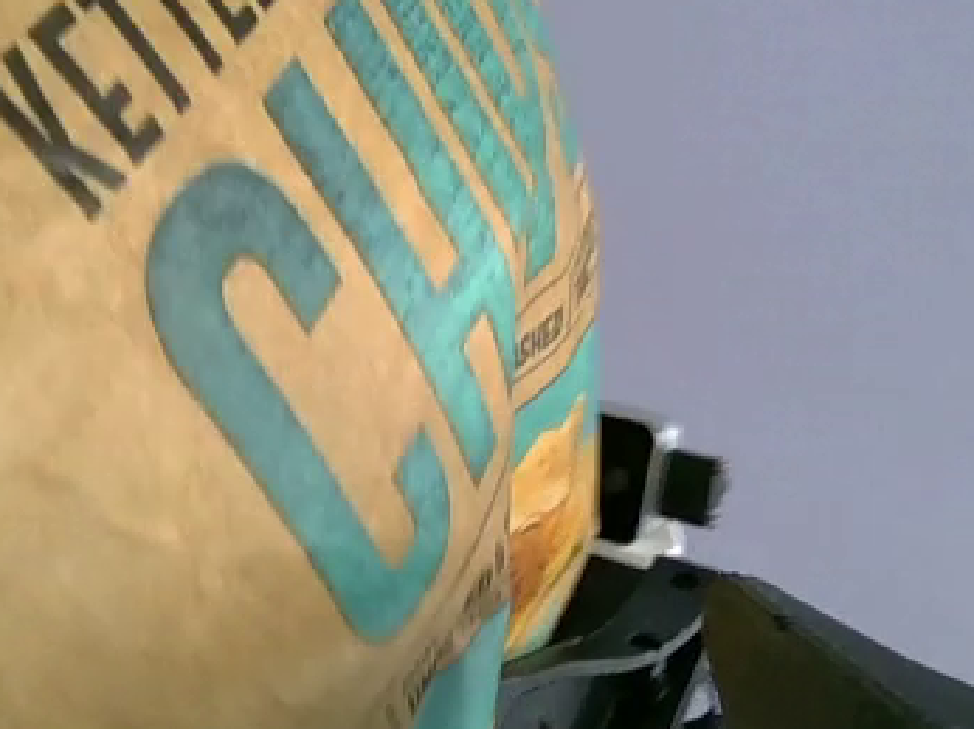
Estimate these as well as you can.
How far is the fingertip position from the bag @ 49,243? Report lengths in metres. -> The Euclidean distance from the gripper fingertips to the bag @ 49,243 is 0.083 m.
